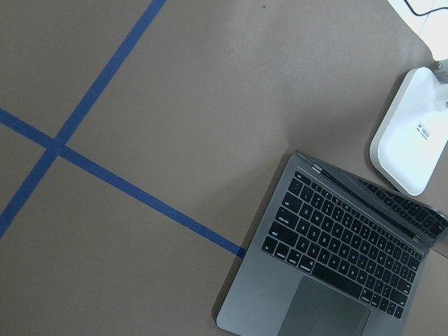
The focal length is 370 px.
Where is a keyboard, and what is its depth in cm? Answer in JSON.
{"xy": [319, 234], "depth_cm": 46.3}
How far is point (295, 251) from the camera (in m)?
0.445
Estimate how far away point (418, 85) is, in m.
0.532
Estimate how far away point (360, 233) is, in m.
0.501
